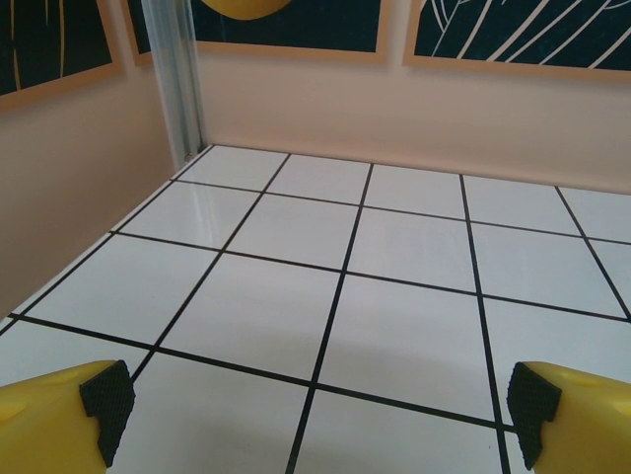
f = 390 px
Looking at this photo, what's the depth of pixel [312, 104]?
That's 467 millimeters.
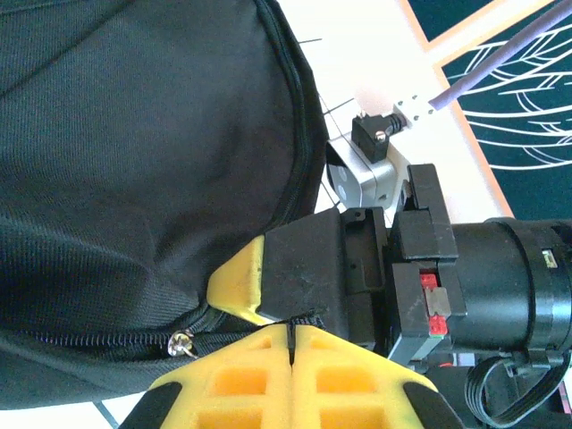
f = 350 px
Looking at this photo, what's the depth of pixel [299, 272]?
That's 148 millimeters.
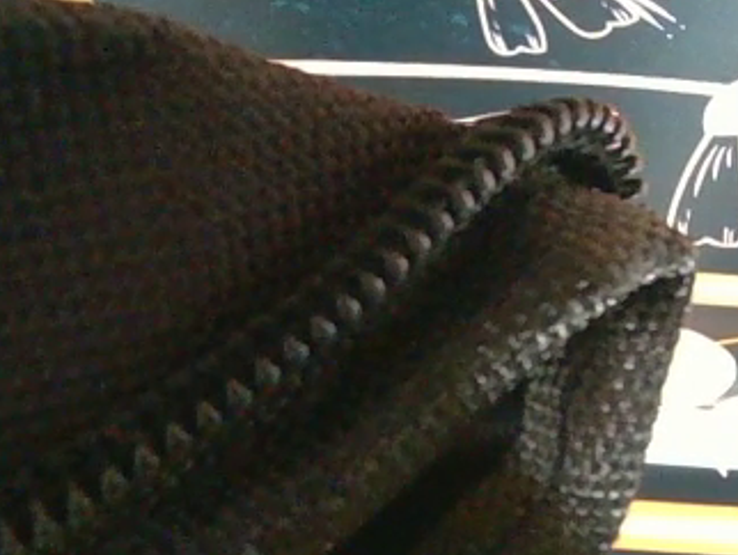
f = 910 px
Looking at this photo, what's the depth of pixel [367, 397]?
That's 60 millimeters.
